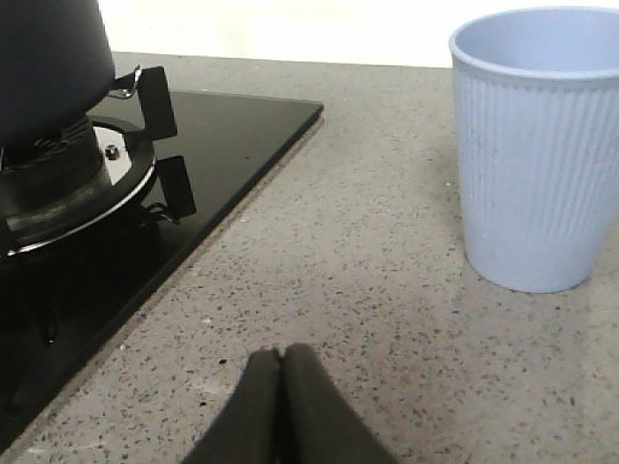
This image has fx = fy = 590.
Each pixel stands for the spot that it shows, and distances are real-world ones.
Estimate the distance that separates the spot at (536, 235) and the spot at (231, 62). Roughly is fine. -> 42 cm
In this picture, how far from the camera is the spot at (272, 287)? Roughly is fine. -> 29 cm
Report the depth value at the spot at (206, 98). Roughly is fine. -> 49 cm
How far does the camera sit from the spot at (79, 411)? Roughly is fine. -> 24 cm
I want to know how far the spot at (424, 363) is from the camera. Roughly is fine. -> 24 cm
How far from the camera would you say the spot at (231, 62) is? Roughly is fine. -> 59 cm
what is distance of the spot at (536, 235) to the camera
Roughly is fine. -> 25 cm
